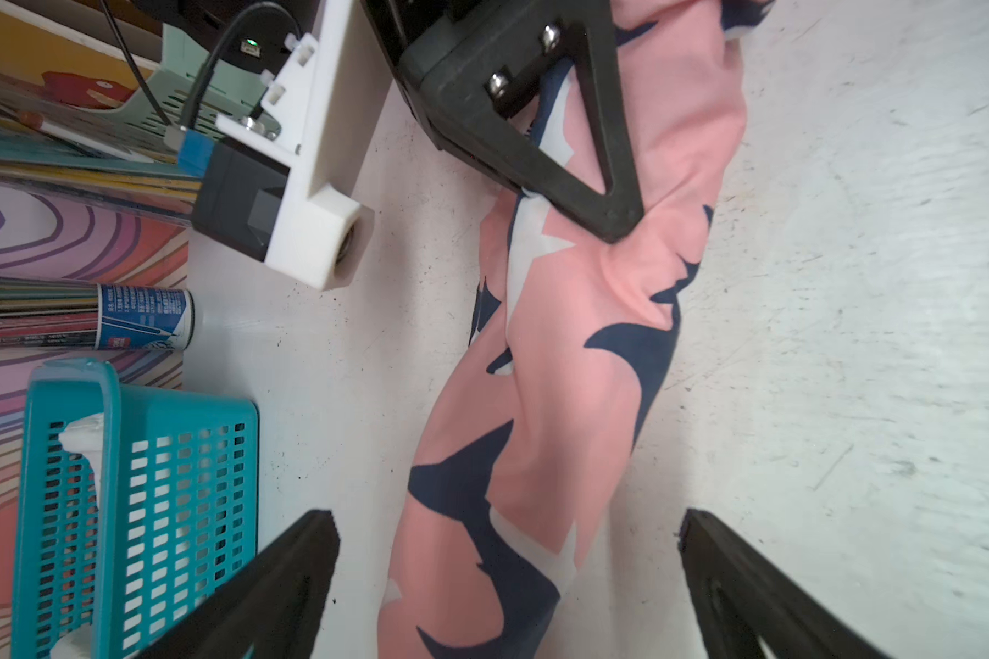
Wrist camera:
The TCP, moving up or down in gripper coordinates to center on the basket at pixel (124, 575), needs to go 15.3 cm down.
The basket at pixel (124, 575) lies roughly 29.9 cm from the fingertips.
